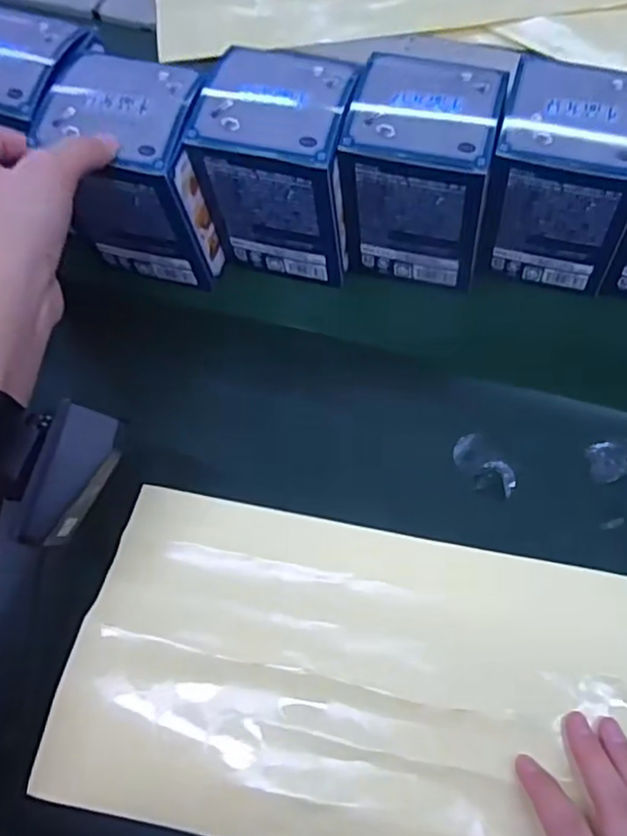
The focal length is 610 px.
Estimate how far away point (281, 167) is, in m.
0.331
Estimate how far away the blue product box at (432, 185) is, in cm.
37.0
